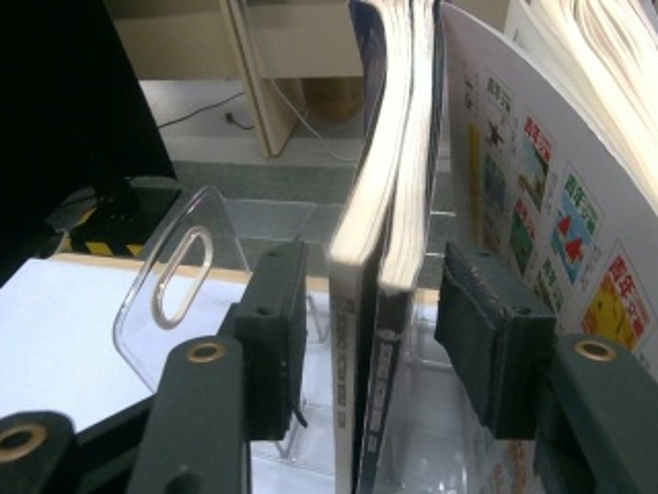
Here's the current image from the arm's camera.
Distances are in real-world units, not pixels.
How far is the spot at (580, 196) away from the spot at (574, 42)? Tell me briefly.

Somewhere around 0.06 meters.

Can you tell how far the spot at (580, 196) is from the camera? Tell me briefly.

Maybe 0.13 meters.

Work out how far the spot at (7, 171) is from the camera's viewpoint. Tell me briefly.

1.36 meters or so.

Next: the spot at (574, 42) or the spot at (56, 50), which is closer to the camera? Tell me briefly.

Closer: the spot at (574, 42)

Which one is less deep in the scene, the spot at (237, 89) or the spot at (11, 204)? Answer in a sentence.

It looks like the spot at (11, 204) is nearer.

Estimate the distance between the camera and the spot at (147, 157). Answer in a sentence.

The depth is 1.55 meters.

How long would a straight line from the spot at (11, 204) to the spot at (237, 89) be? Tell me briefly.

Roughly 1.27 meters in a straight line.

